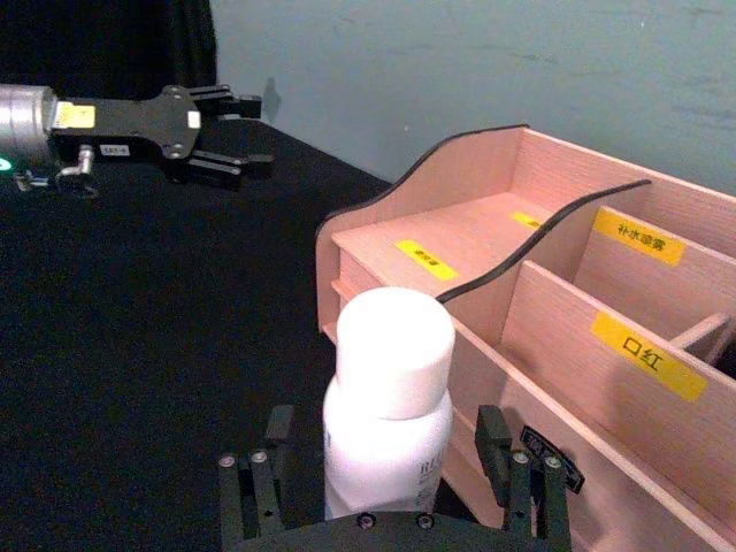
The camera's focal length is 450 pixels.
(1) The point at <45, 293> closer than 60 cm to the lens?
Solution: Yes.
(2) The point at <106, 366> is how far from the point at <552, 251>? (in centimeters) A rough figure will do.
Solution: The distance is about 30 cm.
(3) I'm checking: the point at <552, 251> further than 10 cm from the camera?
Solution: Yes.
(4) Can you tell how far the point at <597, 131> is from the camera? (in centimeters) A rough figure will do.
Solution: It's roughly 39 cm from the lens.
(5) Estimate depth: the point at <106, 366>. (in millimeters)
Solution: Roughly 309 mm from the viewpoint.
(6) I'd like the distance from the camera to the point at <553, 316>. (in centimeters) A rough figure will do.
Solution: Roughly 24 cm from the viewpoint.
